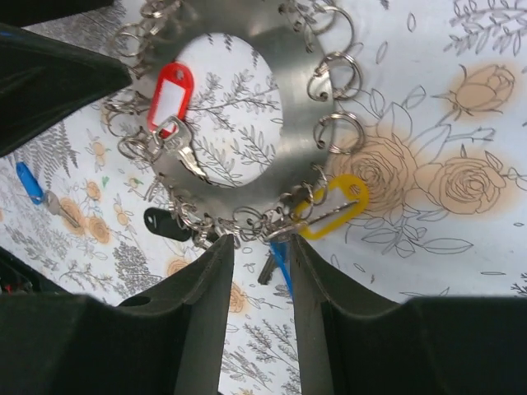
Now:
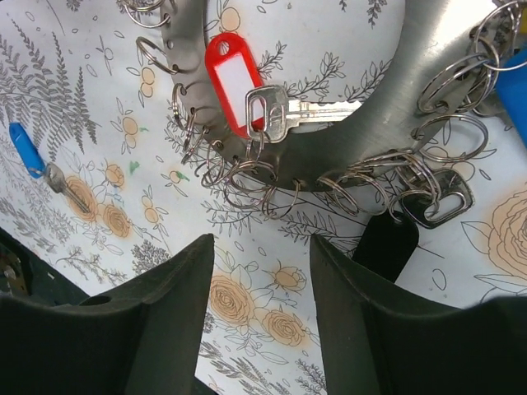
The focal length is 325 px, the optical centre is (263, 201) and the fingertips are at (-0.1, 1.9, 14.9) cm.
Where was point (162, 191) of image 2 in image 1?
[126, 196]
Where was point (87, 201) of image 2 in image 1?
[76, 217]
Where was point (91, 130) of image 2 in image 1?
[73, 157]
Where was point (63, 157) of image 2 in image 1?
[56, 183]
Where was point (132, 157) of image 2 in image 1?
[103, 173]
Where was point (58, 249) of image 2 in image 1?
[59, 266]
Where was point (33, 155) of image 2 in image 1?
[34, 185]
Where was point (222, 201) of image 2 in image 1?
[166, 195]
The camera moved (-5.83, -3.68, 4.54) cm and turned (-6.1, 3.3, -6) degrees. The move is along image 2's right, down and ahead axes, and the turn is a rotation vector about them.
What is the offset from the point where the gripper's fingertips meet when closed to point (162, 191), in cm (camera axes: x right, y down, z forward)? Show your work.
Same point in image 1: (126, 196)
Lens distortion: small
With the camera's turn undone = (126, 196) rotated by (6.1, -3.3, 6) degrees = (105, 145)
Parallax in x = 105 - 162 = -57 px
Pixels from centre = 105 - 263 = -158 px
Depth = (focal length * move right - pixels from centre * move ahead) / parallax = (325 * (-5.83) - (-158) * 4.54) / (-57) = (-1894.75 - (-717.32)) / (-57) = -1177.43 / (-57) = 20.7 cm
Right of the camera = (x - centre x) * depth / focal length = (162 - 263) * 20.7 / 325 = -6.4 cm
Down from the camera = (y - centre y) * depth / focal length = (191 - 201) * 20.7 / 325 = -0.6 cm
From the fingertips = (right, down, depth) - fingertips = (-6.4, -0.6, 20.7) - (-0.1, 1.9, 14.9) = (-6.3, -2.5, 5.8) cm
Between the fingers? no
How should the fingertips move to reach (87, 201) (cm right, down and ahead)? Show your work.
Same point in image 1: (76, 217)
Lens distortion: small
With the camera's turn undone = (76, 217) rotated by (6.1, -3.3, 6) degrees = (51, 161)
Parallax in y = 161 - 201 = -40 px
Pixels from centre = 161 - 201 = -40 px
Depth = (focal length * move down - pixels from centre * move ahead) / parallax = (325 * (-3.68) - (-40) * 4.54) / (-40) = (-1196 - (-181.6)) / (-40) = -1014.4 / (-40) = 25.4 cm
Right of the camera ≈ -13.9 cm
Down from the camera ≈ 0.0 cm
From the fingertips = (right, down, depth) - fingertips = (-13.9, 0.0, 25.4) - (-0.1, 1.9, 14.9) = (-13.8, -1.9, 10.5) cm
Between the fingers? no
